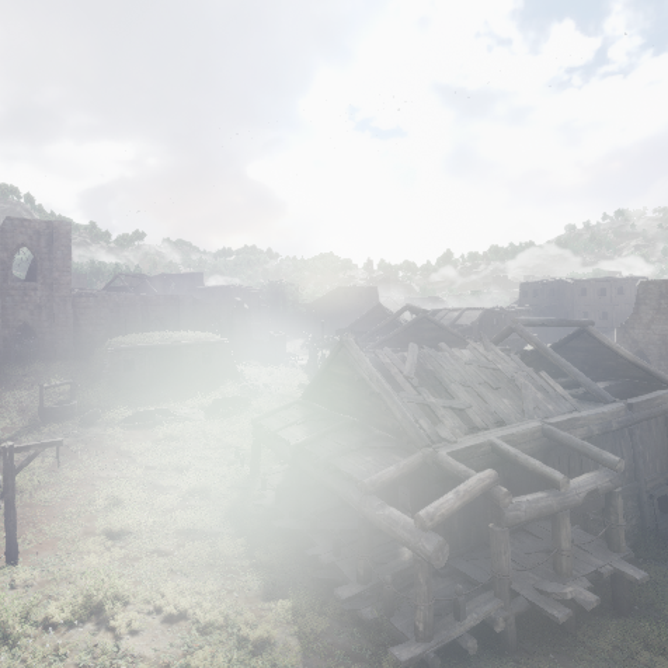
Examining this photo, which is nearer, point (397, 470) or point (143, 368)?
point (397, 470)

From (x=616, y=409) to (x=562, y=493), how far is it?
673 cm

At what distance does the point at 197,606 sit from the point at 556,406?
13.8m

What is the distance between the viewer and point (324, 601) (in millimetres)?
12790

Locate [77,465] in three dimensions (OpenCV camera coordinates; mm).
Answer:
(-11701, 5993, 19971)

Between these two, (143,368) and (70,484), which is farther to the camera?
(143,368)

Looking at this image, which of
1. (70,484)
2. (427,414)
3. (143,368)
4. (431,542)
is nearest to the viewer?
(431,542)

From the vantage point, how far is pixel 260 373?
37.2 metres

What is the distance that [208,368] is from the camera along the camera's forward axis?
3308 centimetres

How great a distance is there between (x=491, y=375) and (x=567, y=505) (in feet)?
20.5

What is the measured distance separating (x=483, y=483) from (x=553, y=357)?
1069cm

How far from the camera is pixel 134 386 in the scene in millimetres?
29752

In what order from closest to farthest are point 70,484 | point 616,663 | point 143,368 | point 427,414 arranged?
1. point 616,663
2. point 427,414
3. point 70,484
4. point 143,368

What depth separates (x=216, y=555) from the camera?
14.2m

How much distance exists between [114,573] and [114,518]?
372 cm

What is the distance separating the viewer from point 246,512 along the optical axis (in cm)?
1738

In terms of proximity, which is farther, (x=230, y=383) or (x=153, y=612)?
(x=230, y=383)

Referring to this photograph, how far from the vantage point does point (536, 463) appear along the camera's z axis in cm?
1333

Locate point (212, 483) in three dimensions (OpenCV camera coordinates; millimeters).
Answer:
(-5164, 6295, 18904)

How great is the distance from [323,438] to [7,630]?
10.0 metres

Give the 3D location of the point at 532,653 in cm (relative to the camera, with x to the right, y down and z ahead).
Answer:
(469, 763, 1151)

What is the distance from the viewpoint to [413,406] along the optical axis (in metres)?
15.5

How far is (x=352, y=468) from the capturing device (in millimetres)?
13924
